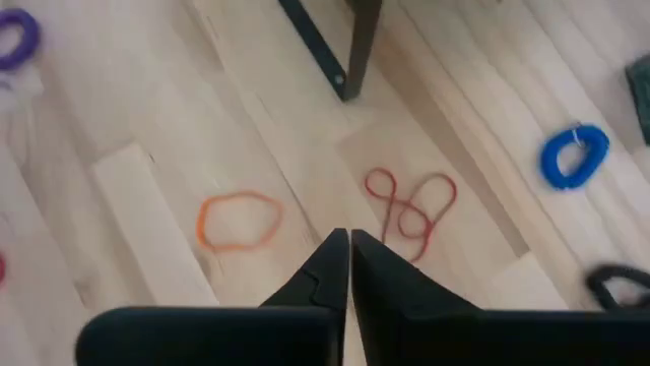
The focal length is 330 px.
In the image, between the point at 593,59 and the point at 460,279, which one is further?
the point at 593,59

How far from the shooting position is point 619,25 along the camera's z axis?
0.281 meters

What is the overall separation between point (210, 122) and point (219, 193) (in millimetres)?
59

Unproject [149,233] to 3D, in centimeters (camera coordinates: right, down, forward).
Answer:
(-13.6, 3.8, 25.8)

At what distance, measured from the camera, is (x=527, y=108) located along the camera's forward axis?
0.271 m

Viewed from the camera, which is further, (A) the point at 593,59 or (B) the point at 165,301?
(A) the point at 593,59

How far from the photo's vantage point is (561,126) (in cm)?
26.9

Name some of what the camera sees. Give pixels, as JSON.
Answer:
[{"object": "red-brown rubber band", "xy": [412, 211]}, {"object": "orange ring", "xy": [239, 221]}]

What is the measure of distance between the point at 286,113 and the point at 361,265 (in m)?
0.206

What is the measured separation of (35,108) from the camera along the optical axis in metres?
0.270

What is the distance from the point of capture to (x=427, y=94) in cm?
27.2

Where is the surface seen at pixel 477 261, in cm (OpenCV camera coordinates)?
(12.1, 6.0, 25.5)

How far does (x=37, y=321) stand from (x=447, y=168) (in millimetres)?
341

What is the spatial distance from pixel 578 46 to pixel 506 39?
62mm

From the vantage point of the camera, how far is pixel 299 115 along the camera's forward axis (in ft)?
0.885

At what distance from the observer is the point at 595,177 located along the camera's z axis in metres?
0.263

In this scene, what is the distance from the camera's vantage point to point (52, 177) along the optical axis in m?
0.263
